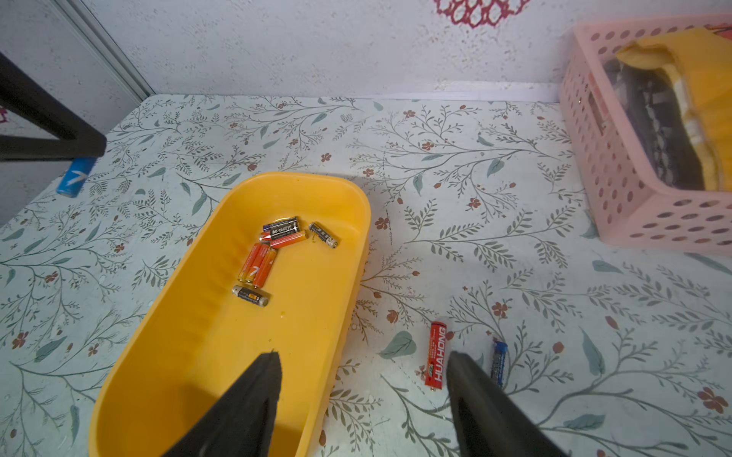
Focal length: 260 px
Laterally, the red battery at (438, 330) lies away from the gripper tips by 6.4 cm right.
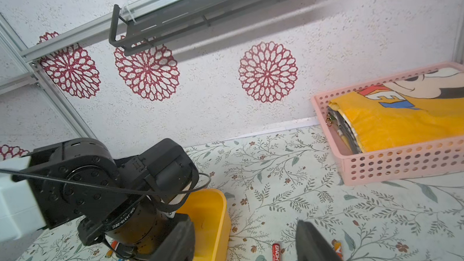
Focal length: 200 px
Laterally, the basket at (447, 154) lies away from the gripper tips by 34.2 cm right.
